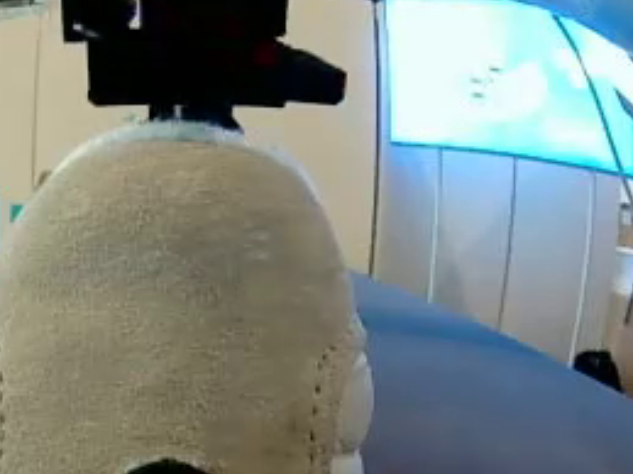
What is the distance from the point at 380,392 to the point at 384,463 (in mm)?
102

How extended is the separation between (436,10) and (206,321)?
2240 millimetres

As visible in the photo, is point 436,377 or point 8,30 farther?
point 8,30

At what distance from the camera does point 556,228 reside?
2.65 meters

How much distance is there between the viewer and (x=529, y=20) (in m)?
1.85

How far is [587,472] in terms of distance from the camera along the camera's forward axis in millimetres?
237

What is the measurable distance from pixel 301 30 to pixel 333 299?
2369mm

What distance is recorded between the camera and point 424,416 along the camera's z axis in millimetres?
296

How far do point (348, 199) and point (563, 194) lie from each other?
4.142 ft

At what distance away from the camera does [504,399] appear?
0.35 m

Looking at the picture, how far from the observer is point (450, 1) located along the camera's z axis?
6.530 feet

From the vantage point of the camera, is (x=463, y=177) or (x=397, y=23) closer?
(x=397, y=23)

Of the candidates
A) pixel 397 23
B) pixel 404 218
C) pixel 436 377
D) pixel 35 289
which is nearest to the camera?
pixel 35 289

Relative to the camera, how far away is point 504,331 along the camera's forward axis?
2.69 meters

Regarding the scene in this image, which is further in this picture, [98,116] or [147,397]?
[98,116]

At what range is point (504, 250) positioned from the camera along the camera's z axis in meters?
2.62

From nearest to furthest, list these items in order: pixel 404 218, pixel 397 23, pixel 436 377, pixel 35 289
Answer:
pixel 35 289
pixel 436 377
pixel 397 23
pixel 404 218

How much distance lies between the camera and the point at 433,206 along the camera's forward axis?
236.4 centimetres

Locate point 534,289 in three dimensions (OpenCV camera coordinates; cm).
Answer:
(121.4, 21.9, 267.6)

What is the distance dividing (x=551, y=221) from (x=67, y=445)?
2.90 meters

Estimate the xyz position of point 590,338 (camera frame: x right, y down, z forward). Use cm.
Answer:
(164.1, 46.8, 270.0)

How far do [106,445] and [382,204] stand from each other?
2.32m

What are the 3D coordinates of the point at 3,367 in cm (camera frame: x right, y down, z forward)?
(-4.9, 1.9, 6.8)
